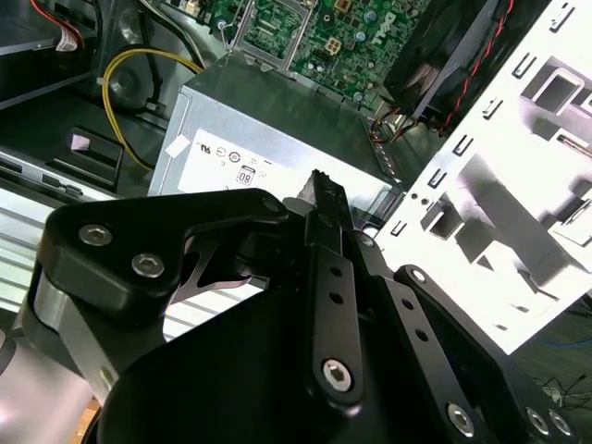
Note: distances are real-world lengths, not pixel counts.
The straight-line distance between the spot at pixel (55, 24) and the spot at pixel (487, 214) is 0.418 m.
The straight-line distance between the spot at pixel (511, 306) and the spot at pixel (489, 35) is 0.421 m.
The straight-line distance between the spot at pixel (168, 376) and the spot at pixel (384, 25) is 0.318 m.
Seen from the camera, of the spot at pixel (55, 24) and the spot at pixel (487, 214) the further one is the spot at pixel (487, 214).
Of the two, the spot at pixel (54, 279) and the spot at pixel (511, 306), the one nearest the camera is the spot at pixel (54, 279).
The spot at pixel (489, 35) has a depth from the camera of 0.175 m.
